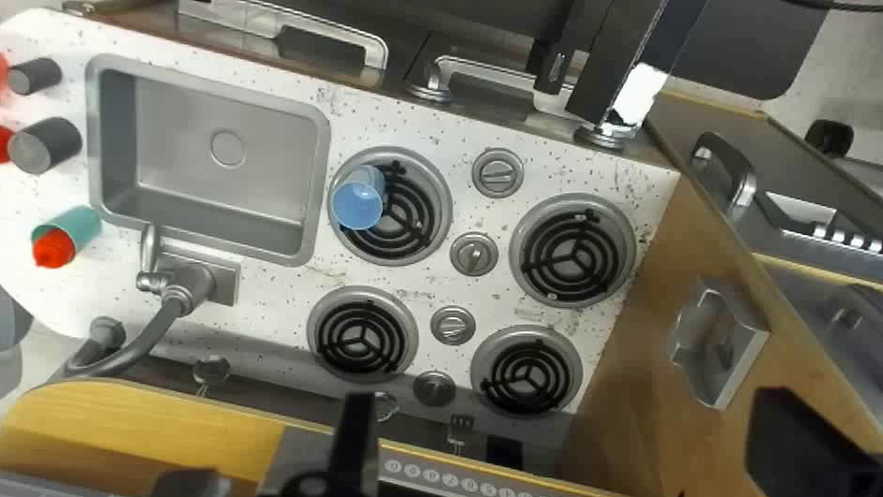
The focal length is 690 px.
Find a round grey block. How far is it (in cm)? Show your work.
Pixel: (49, 141)
Opposite edges: (12, 161), (76, 129)
Size in the image = √((76 - 12)² + (161 - 129)²) = 72 px
Physical size ≈ 7.2 cm
Depth = focal length × physical size / size in the image = 690 × 7.2 / 72 = 69.0 cm
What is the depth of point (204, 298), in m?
0.76
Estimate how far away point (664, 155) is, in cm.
73.3
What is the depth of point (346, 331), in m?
0.80
